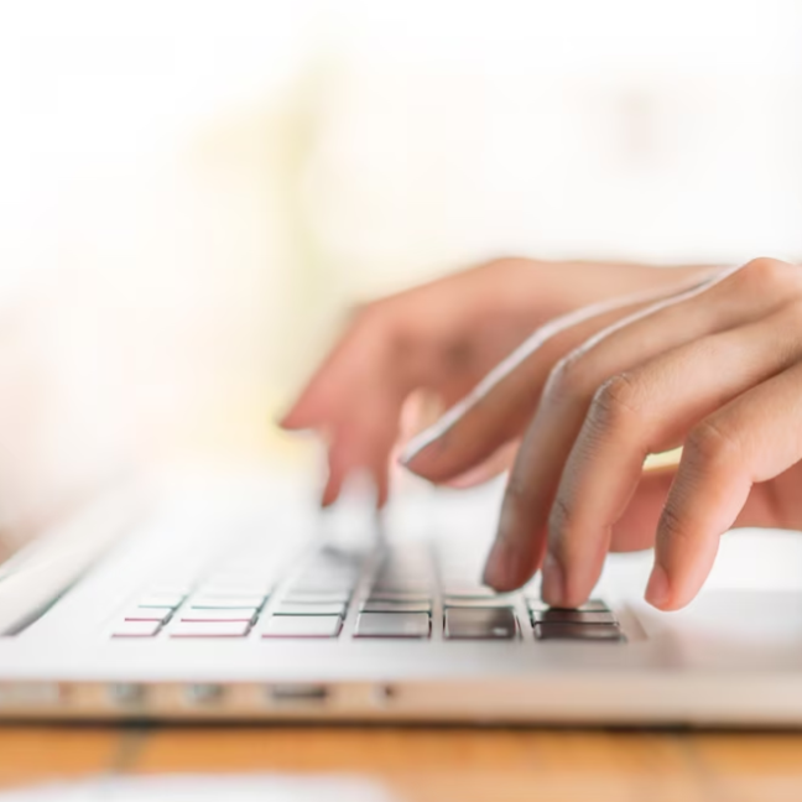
Question: Give the true size of the keyboard key at (x=574, y=616) along its longest axis. In mm, please.
Answer: ~17 millimeters

Question: the depth at the laptop keyboard at (x=355, y=603)? In mm, please.
Answer: ~363 millimeters

